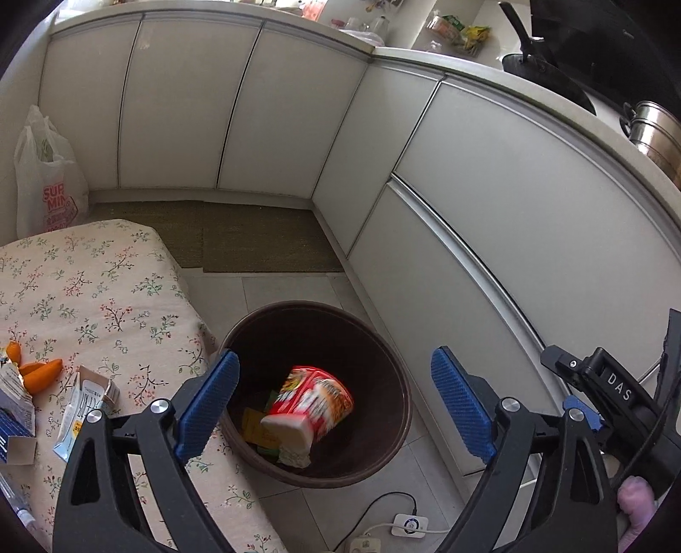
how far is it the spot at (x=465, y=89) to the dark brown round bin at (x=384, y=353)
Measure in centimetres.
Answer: About 58.5 centimetres
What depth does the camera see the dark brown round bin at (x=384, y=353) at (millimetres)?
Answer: About 377 millimetres
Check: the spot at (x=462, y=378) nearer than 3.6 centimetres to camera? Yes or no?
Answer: No
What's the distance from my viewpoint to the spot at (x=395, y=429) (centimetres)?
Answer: About 30.3 centimetres
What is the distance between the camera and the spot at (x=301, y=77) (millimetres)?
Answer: About 675 millimetres
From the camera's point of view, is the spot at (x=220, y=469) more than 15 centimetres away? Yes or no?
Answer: Yes
